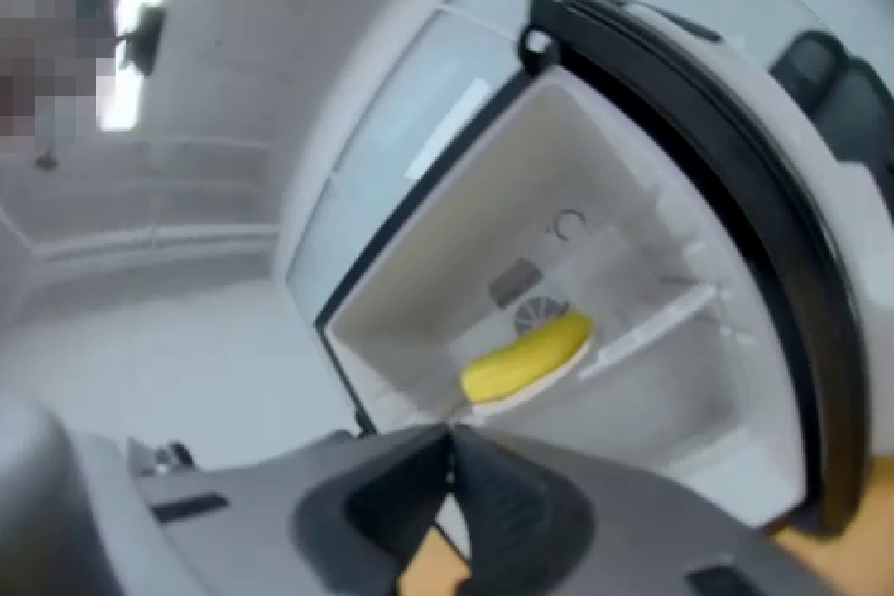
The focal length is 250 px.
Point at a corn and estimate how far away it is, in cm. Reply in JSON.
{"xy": [530, 355], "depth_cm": 23.8}
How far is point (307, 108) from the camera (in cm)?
136.2
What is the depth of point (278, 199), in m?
1.73
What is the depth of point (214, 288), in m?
1.55
